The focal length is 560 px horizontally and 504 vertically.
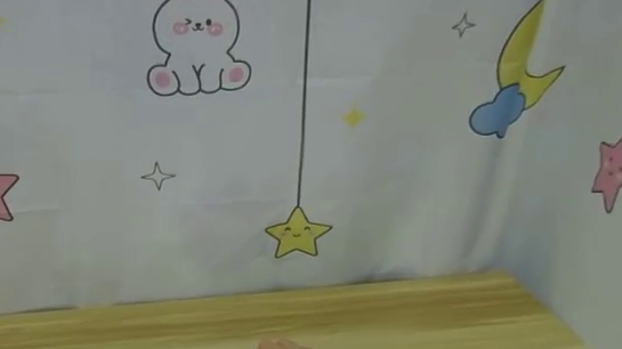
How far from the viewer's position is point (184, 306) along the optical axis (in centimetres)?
74.1

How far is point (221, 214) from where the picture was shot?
0.715 metres

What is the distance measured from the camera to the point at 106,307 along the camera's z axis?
2.377 ft

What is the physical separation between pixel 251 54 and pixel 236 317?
36.9cm

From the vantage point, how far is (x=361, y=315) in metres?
0.749

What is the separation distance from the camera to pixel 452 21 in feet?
2.285

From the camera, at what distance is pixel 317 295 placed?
79.3 cm

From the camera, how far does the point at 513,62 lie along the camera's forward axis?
2.405 feet

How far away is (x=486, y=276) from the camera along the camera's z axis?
0.885 metres

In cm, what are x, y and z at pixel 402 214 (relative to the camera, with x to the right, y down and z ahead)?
(12.0, 6.3, 79.4)

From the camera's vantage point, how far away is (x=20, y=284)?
0.671 m

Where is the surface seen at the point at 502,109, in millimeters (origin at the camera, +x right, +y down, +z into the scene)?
(231, -84, 768)

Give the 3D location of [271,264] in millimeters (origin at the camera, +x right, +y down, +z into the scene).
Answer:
(-54, 139, 776)

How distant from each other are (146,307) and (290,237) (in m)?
0.227
